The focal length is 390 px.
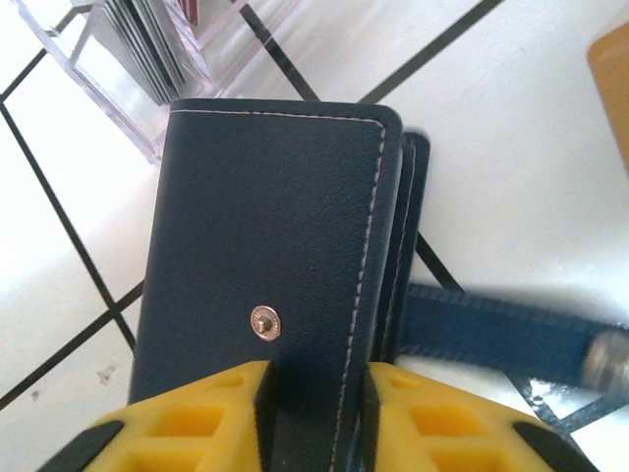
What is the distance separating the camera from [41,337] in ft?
0.487

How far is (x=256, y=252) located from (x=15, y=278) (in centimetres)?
12.2

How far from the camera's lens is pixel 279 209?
0.291ft

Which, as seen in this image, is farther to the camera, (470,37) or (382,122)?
(470,37)

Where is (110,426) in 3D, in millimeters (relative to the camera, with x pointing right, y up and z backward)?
(-33, -31, -63)

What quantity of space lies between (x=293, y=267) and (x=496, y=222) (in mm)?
56

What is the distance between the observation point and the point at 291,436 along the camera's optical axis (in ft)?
0.296

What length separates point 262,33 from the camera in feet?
0.400

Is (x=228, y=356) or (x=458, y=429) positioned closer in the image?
(x=458, y=429)

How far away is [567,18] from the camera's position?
0.098 metres

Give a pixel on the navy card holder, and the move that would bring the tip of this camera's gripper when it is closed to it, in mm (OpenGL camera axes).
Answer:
(265,226), offset (-12, 37, 3)

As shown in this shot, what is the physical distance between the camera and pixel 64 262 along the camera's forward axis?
14.5 cm

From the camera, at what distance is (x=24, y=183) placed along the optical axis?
0.497 feet

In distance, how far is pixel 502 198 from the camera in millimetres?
102

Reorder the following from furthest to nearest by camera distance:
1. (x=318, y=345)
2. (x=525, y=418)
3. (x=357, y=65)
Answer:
(x=357, y=65)
(x=318, y=345)
(x=525, y=418)

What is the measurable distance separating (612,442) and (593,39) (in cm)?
9.9

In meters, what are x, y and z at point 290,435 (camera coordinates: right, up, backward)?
(-0.005, -0.046, -0.090)

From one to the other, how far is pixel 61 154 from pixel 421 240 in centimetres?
13.5
